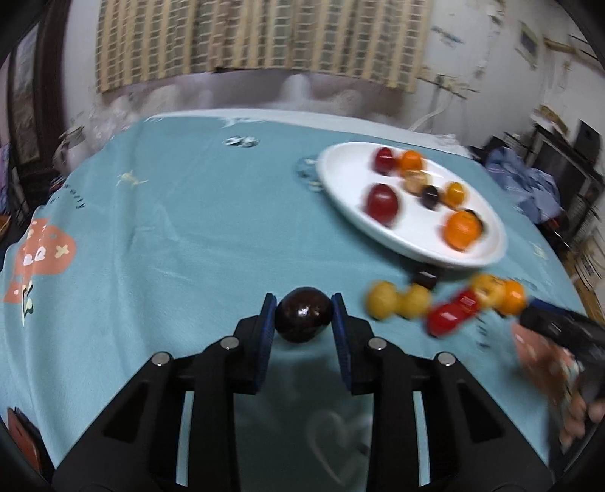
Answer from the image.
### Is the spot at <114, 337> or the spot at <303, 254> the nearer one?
the spot at <114, 337>

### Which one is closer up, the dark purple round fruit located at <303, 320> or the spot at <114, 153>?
the dark purple round fruit located at <303, 320>

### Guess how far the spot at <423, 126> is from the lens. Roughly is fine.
0.96 metres

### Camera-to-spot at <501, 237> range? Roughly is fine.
0.20 metres

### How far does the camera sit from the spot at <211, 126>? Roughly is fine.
0.39 metres

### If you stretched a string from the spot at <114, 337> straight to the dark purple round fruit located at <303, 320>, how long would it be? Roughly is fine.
0.14 metres

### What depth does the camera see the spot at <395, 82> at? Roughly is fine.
0.74 metres

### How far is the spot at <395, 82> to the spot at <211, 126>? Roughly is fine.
0.79 metres

